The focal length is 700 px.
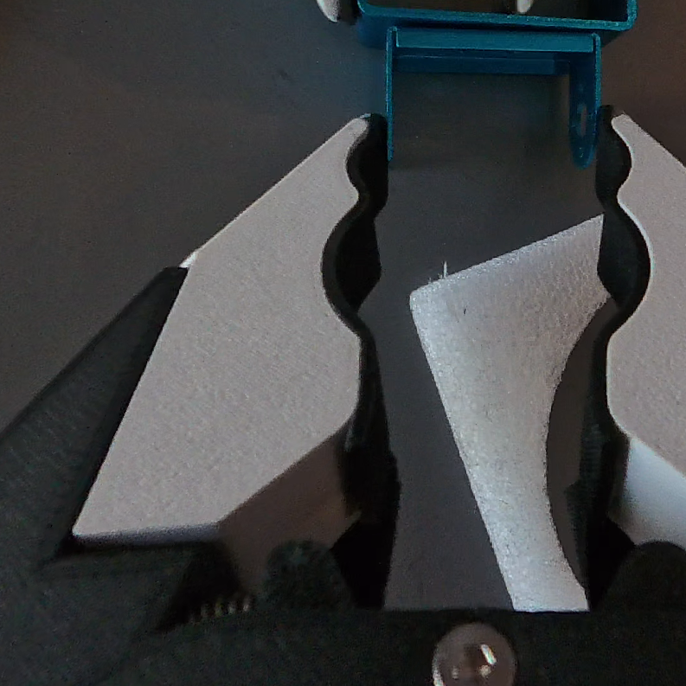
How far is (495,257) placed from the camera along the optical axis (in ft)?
0.508

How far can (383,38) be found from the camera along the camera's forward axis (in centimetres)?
13.6

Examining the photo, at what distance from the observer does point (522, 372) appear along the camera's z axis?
5.78 inches

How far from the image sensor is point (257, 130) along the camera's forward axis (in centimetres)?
15.2

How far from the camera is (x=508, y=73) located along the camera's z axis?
0.144 metres

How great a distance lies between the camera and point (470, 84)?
0.148 meters

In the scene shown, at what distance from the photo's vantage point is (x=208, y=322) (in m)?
0.092

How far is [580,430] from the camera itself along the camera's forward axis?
0.528 feet
